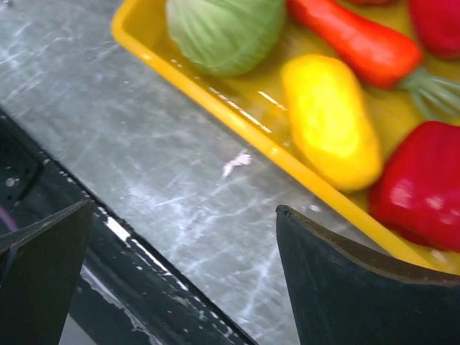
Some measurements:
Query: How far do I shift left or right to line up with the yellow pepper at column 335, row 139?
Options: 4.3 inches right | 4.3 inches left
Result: 4.3 inches right
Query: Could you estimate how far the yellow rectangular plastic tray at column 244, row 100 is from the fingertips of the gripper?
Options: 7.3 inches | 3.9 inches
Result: 7.3 inches
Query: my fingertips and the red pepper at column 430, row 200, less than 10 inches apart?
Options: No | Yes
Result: Yes
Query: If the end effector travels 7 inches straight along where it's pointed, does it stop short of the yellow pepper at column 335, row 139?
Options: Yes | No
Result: No
